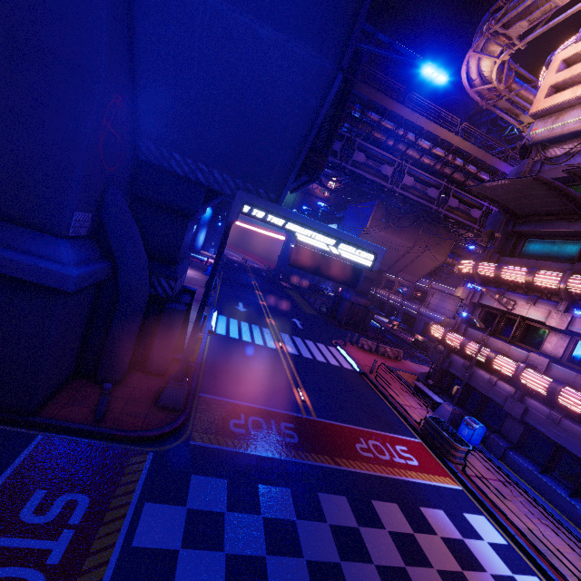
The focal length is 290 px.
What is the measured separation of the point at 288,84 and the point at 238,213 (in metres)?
3.60

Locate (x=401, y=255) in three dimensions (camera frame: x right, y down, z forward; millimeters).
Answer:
(12172, -3826, 31797)

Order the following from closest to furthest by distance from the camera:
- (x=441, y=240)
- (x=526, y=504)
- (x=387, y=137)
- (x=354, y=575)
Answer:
1. (x=354, y=575)
2. (x=526, y=504)
3. (x=387, y=137)
4. (x=441, y=240)

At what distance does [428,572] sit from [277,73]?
13.1 m

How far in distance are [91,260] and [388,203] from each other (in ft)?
79.2

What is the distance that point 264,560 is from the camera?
242 inches

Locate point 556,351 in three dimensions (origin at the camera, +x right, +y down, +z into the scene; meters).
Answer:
(12.63, 2.91, 13.77)

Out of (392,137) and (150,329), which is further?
(392,137)

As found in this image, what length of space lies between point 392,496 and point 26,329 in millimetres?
11430

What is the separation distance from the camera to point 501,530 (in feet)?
31.8

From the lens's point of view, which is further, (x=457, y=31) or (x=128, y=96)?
(x=457, y=31)

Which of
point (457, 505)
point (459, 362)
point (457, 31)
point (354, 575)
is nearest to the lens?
point (354, 575)

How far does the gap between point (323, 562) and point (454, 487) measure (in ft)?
23.7

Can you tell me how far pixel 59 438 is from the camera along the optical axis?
7211mm

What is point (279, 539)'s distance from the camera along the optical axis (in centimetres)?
670

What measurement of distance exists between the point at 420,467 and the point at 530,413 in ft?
21.6

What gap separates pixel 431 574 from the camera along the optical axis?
723cm

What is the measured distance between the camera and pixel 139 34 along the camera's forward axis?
7008mm

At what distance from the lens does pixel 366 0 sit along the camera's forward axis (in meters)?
6.89

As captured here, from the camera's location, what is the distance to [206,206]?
39.1 ft

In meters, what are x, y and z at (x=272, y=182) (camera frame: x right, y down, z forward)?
(-0.60, -3.68, 9.87)

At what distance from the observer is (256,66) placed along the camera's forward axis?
287 inches
